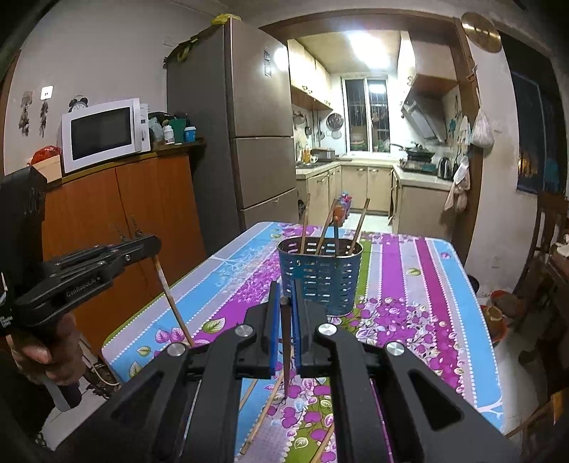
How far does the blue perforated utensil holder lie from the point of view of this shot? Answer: 14.9in
